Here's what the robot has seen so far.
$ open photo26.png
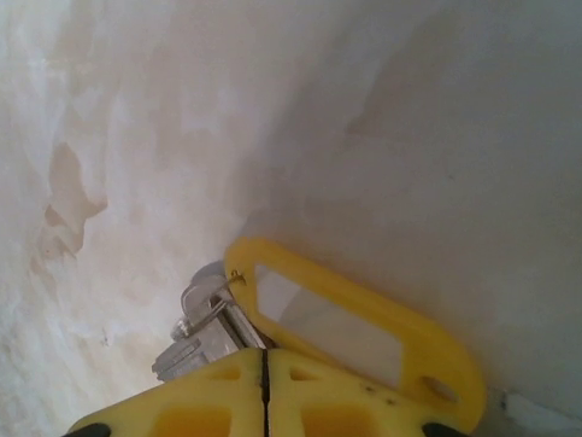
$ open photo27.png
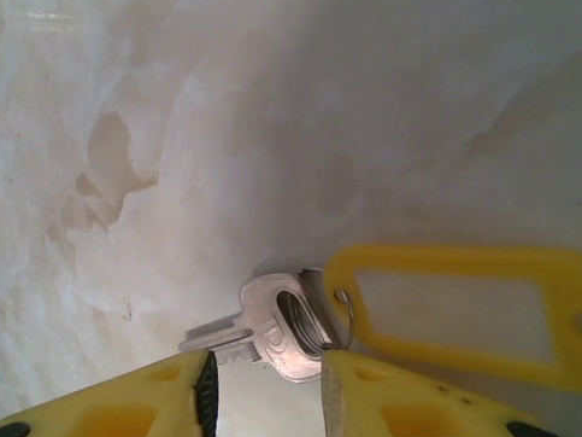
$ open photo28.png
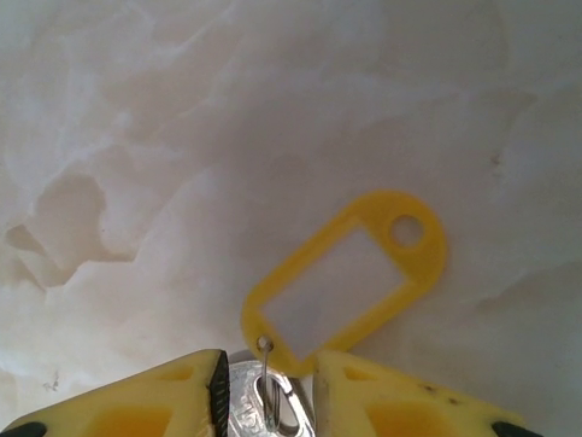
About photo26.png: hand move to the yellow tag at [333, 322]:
0.4 inches to the right, 0.8 inches up and 0.3 inches back
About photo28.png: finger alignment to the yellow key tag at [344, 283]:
0.6 inches to the right and 0.5 inches up
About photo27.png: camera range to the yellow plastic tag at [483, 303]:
2.9 inches
